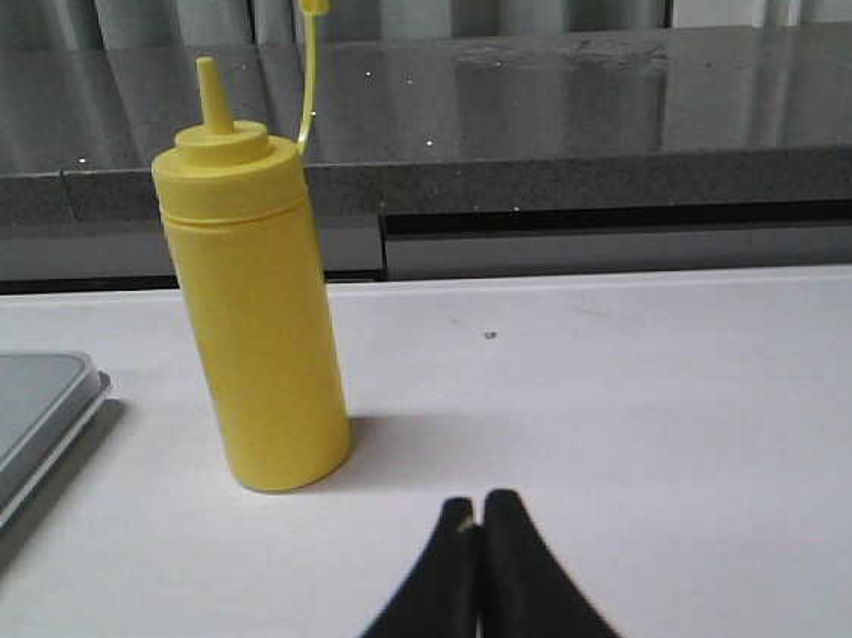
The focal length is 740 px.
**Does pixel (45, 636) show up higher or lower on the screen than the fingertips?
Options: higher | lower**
lower

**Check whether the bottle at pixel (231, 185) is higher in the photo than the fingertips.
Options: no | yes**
yes

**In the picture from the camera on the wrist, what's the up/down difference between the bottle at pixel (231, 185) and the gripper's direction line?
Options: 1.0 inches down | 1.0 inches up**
1.0 inches up

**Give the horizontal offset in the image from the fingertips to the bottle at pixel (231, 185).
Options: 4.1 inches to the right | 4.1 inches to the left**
4.1 inches to the left

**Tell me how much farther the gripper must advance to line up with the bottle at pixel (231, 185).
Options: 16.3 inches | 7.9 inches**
7.9 inches

